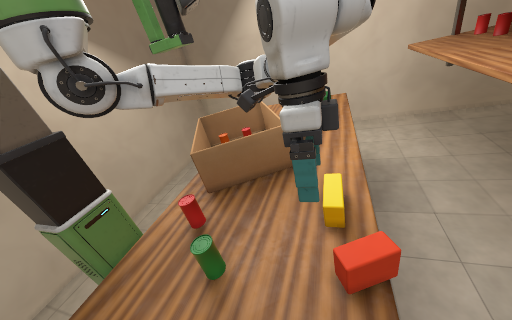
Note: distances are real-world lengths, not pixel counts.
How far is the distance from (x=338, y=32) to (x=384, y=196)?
1.698m

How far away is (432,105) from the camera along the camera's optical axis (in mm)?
2527

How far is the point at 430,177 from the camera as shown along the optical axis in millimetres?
1665

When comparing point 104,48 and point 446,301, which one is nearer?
point 446,301

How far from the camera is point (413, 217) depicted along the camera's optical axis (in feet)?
4.587

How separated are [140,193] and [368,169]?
94.98 inches

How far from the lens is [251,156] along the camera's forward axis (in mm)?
919

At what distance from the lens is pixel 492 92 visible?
7.537 feet

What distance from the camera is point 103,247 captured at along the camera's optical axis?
722mm

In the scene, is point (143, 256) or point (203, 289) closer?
point (203, 289)

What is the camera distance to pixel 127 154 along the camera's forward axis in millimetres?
2179

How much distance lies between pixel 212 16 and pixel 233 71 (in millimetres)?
2819

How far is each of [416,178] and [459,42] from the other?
0.989 m

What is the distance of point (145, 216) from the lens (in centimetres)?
217.8

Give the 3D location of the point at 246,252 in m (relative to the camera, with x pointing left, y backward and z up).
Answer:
(0.030, -0.641, -0.291)

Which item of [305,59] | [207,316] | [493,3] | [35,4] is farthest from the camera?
[493,3]

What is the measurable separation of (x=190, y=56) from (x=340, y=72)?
2170 millimetres

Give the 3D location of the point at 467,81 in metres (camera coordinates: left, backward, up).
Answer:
(-2.394, -2.309, 0.888)

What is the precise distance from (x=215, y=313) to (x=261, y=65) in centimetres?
61.2

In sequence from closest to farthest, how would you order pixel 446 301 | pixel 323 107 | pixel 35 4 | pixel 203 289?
1. pixel 323 107
2. pixel 35 4
3. pixel 203 289
4. pixel 446 301

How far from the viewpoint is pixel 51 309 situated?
148.3 cm

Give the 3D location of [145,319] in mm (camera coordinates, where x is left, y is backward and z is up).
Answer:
(293, -542, -424)

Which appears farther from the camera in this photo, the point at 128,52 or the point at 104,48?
the point at 128,52
